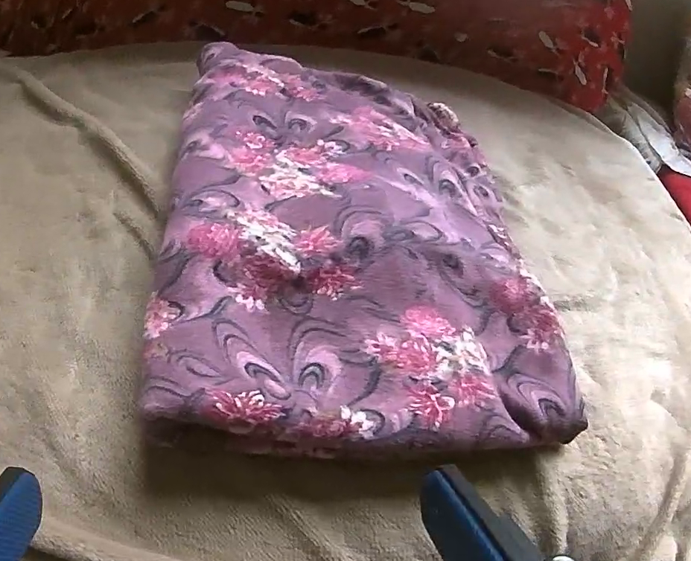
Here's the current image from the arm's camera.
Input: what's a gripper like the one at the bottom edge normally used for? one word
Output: Grasping
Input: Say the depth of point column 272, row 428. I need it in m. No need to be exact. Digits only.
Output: 0.17
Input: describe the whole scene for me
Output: A folded purple cloth with pink and white flowers and dark swirls lies on a soft beige surface. Behind it is a red patterned fabric item. Two blue and black gripper tips show at the bottom edge.
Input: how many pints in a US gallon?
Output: 8 pints
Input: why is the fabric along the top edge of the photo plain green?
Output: It isn't plain green, it's red with a pattern.
